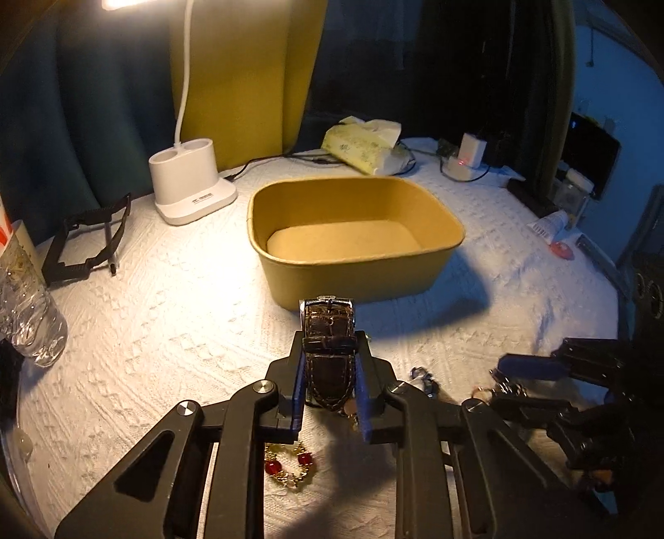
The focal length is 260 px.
Question: camera to the point at 363,235 distance pls
Answer: I'd say 0.251 meters.

Question: Any idea how far the point at 430,104 is from the point at 355,351?
Answer: Just about 0.740 meters.

Question: depth of the point at 355,351
Answer: Roughly 0.103 meters from the viewpoint.

Question: For this image, determine the depth of the point at 281,171.
Answer: It's roughly 0.372 meters from the lens.

Question: Does the gap between the lens and the point at 321,336 exceed 0.05 meters?
Answer: yes

Question: Does the point at 430,104 appear closer to the camera than the point at 207,422 in this picture?
Answer: no

Question: How far away from the viewer does the point at 530,377 sit?
Answer: Close to 0.129 meters.

